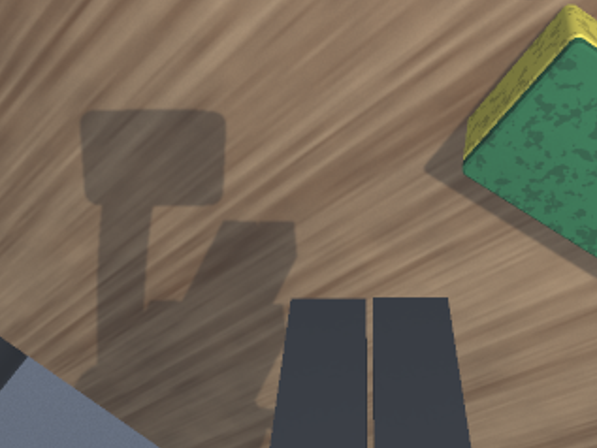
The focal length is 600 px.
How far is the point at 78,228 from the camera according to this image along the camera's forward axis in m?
0.32

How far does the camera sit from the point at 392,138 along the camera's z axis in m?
0.23

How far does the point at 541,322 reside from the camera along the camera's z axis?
0.890ft

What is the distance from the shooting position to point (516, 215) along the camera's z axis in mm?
238

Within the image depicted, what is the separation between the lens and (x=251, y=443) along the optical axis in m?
0.41

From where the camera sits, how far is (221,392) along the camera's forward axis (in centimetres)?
38.1
